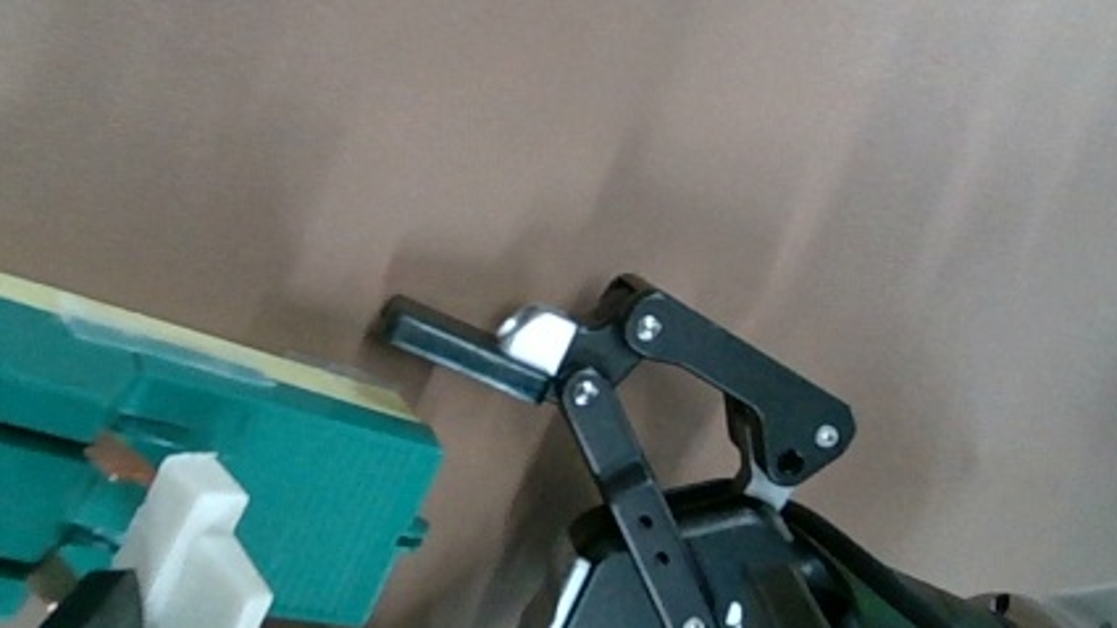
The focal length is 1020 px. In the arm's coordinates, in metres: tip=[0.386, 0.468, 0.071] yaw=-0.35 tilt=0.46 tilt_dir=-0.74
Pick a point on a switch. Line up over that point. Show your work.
Switch: at (32, 437)
Where the gripper would land: (359, 456)
Error right in the image: about -0.057 m
Error up in the image: about 0.026 m
Image right, in the arm's axes = (cos(yaw), sin(yaw)) = (cos(-0.35), sin(-0.35)) = (0.939, -0.343)
Image up, in the arm's axes = (-sin(yaw), cos(yaw)) = (0.343, 0.939)
Move = error right * image right + error up * image up = -0.057 * (0.939, -0.343) + 0.026 * (0.343, 0.939) = (-0.045, 0.044) m
New position = tip + move = (0.386, 0.468) + (-0.045, 0.044) = (0.341, 0.512) m
Length of the move = sqrt((-0.045)^2 + 0.044^2) = 0.063 m
Lined up before the move (within 0.02 m)? 0.063 >= 0.02, so no
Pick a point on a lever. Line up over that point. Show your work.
Lever: at (206, 618)
Where the gripper would land: (359, 456)
Error right in the image: about -0.038 m
Error up in the image: about 0.011 m (measured parallel to the ground, though from here the point appears below the landing spot)
Image right, in the arm's axes = (cos(yaw), sin(yaw)) = (cos(-0.35), sin(-0.35)) = (0.939, -0.343)
Image up, in the arm's axes = (-sin(yaw), cos(yaw)) = (0.343, 0.939)
Move = error right * image right + error up * image up = -0.038 * (0.939, -0.343) + 0.011 * (0.343, 0.939) = (-0.032, 0.023) m
New position = tip + move = (0.386, 0.468) + (-0.032, 0.023) = (0.354, 0.491) m
Length of the move = sqrt((-0.032)^2 + 0.023^2) = 0.039 m
Lined up before the move (within 0.02 m)? 0.039 >= 0.02, so no
